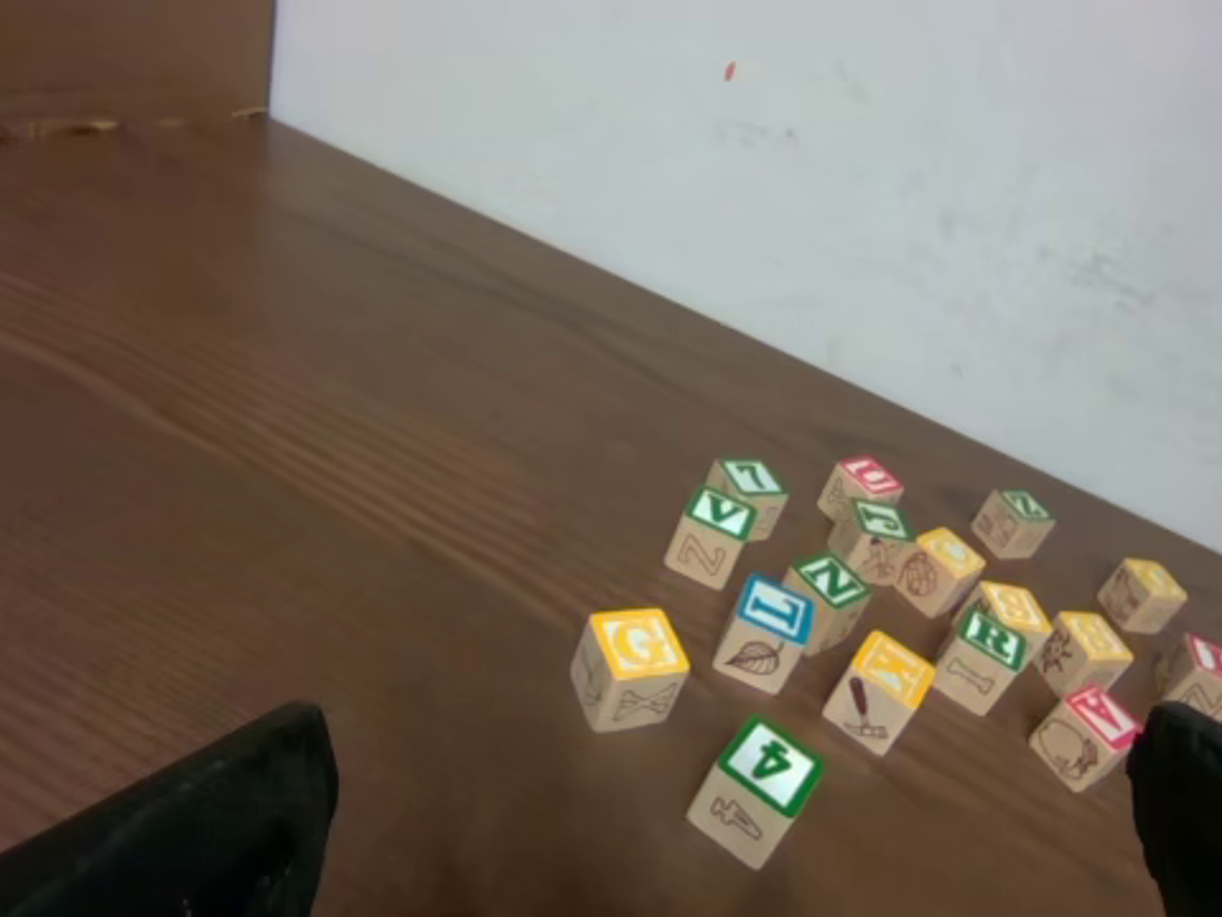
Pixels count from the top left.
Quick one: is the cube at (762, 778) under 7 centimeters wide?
Yes.
